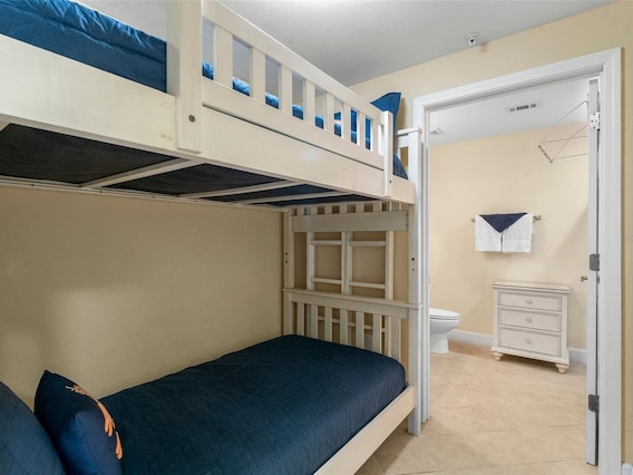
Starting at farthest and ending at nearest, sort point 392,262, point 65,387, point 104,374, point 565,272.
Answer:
point 565,272, point 392,262, point 104,374, point 65,387

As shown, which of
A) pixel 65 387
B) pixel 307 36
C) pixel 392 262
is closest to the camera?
pixel 65 387

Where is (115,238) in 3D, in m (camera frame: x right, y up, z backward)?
(-1.05, 0.00, -1.69)

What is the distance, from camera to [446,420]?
86.6 inches

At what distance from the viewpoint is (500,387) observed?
2.70m

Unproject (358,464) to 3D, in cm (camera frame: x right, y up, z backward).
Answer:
(18, -100, -147)

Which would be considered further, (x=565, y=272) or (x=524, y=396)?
(x=565, y=272)

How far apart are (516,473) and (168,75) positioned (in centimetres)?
229

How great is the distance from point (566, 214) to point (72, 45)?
13.0ft

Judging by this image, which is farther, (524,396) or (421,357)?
(524,396)

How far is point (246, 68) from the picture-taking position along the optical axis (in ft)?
7.46

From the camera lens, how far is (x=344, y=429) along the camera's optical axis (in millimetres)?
1413

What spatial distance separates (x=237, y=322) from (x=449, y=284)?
2747 millimetres

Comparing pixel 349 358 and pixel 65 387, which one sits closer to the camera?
pixel 65 387

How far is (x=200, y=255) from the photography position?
2.07 m

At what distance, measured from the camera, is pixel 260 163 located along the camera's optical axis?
100 cm

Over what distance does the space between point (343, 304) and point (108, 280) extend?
1.45m

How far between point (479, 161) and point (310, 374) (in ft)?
10.6

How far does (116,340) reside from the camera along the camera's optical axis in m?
1.68

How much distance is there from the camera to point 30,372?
1.42 metres

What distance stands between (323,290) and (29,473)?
2083mm

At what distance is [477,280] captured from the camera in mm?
3816

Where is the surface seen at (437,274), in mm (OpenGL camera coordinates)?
(1487, -461, -4121)
